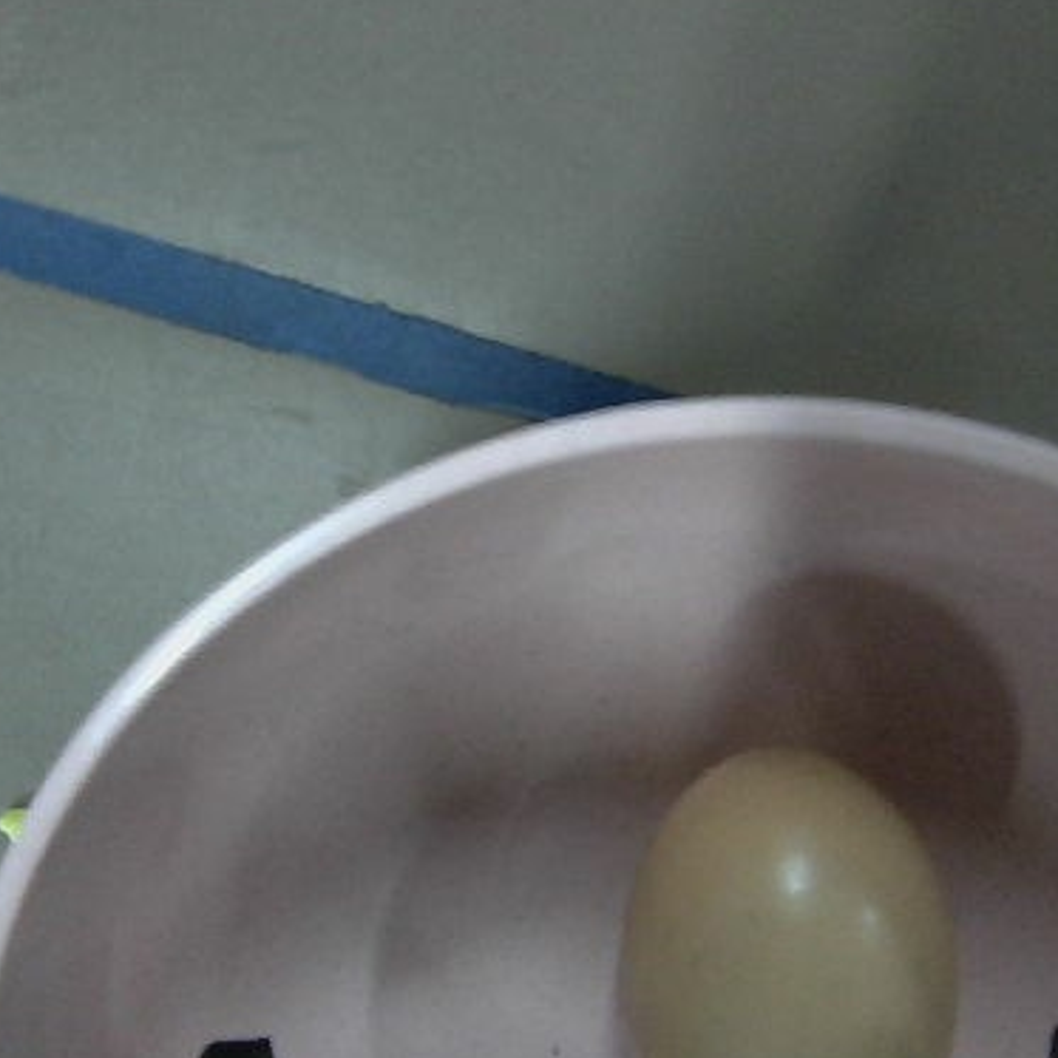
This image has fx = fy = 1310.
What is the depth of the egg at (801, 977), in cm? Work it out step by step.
Physical span ≈ 4.2 cm
Opposite edges: (619, 977), (954, 977)
Span in the image = 954 - 619 = 335 px
Depth = focal length * physical span / span in the image = 1310 * 4.2 / 335 = 16.4 cm
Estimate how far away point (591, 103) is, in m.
0.173
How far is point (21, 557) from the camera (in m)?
0.185
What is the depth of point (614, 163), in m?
0.175
